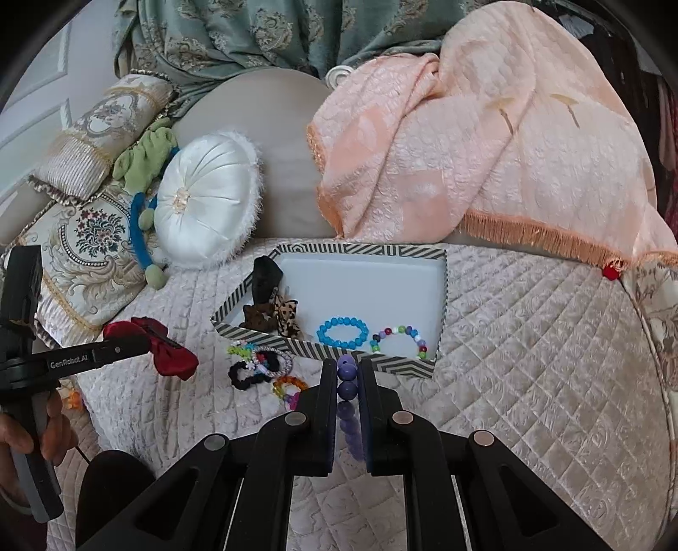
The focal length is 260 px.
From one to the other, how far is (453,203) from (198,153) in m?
0.600

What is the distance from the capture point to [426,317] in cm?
34.4

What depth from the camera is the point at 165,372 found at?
0.181m

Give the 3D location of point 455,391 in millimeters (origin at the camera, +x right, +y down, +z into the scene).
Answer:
(126, 99, 256)

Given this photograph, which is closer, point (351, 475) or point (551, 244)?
point (351, 475)

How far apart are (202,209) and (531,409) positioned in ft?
2.317

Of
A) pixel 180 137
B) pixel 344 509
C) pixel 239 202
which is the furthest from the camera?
pixel 180 137

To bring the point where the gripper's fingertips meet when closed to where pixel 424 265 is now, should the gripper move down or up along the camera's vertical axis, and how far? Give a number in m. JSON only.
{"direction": "up", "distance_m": 0.097}

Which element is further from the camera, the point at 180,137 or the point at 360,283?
the point at 180,137

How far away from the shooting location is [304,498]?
0.190 meters

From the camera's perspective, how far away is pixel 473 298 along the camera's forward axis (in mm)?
362

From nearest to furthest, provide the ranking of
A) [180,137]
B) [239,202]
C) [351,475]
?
[351,475], [239,202], [180,137]

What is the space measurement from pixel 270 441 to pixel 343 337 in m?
0.286

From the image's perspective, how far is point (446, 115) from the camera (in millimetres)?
387

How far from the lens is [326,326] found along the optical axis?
0.362m

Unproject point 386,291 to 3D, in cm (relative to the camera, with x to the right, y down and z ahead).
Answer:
(7.0, -1.4, 40.3)

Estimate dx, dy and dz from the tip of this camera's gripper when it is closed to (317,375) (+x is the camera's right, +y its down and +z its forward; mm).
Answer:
(-30, 55, 182)

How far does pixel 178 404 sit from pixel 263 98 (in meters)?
0.714

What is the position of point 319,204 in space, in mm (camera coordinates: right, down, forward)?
(-46, -203, 526)

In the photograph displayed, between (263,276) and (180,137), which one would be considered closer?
(263,276)

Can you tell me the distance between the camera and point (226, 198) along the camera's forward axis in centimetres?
51.9

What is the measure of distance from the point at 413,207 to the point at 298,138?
32.2 cm

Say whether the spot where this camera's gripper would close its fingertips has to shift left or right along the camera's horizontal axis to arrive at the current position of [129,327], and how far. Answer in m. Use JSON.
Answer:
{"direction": "left", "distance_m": 0.202}

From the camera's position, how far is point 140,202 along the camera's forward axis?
1.976 feet

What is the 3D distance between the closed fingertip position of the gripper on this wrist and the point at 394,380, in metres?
0.176

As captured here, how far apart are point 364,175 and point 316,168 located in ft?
0.472

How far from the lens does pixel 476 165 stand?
1.202 ft
